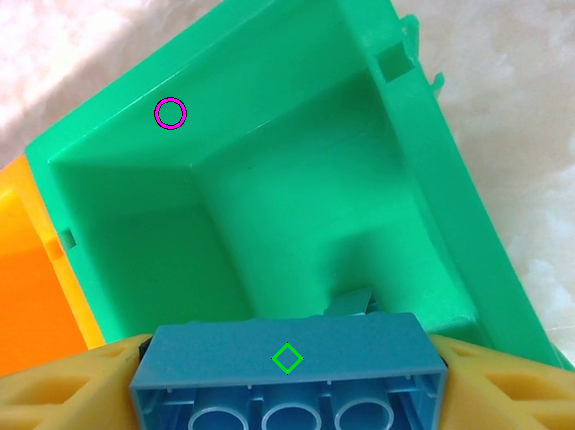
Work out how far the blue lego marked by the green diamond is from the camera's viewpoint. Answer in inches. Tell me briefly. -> Maybe 2.7 inches.
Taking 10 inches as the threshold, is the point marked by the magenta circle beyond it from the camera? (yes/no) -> no
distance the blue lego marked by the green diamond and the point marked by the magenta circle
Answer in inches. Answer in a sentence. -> My estimate is 3.4 inches.
